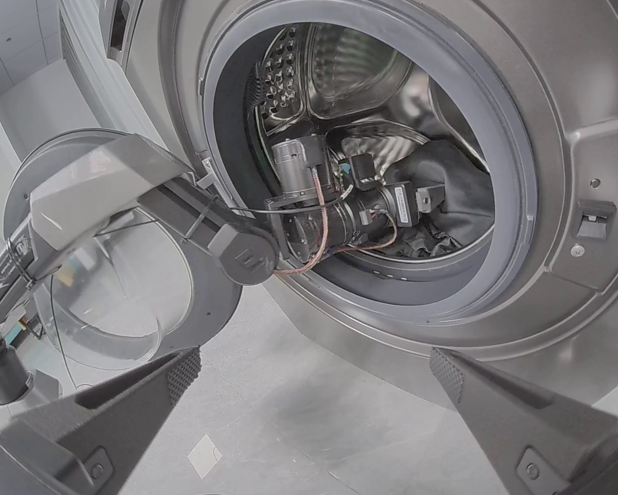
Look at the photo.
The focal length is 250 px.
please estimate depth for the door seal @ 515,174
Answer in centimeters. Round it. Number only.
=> 9
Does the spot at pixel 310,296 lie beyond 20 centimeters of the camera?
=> yep
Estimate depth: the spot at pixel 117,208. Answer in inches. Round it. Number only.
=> 7
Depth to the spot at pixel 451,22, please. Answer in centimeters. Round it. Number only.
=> 7
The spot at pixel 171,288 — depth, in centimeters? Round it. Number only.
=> 37
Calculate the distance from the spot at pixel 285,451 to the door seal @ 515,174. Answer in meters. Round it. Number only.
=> 0.62
